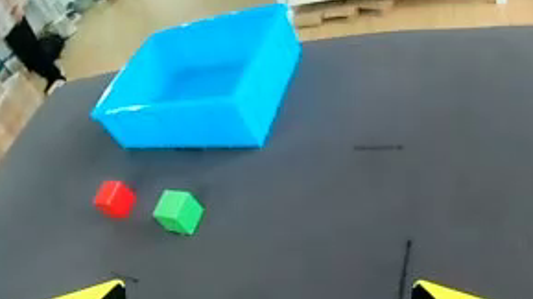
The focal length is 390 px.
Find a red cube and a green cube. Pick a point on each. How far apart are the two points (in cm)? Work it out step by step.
Red cube: at (115, 198), depth ≈ 40.2 cm
Green cube: at (177, 213), depth ≈ 34.6 cm
Difference across the image ≈ 8.9 cm
Depth difference = 40.2 − 34.6 = 5.6 cm
Distance = √(difference across the image² + depth difference²) = √(8.9² + 5.6²) = 10.5 cm
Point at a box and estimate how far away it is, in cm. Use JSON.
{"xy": [181, 119], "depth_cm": 39.8}
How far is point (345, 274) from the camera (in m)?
0.28
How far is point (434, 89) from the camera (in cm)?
36.5
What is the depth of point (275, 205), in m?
0.35
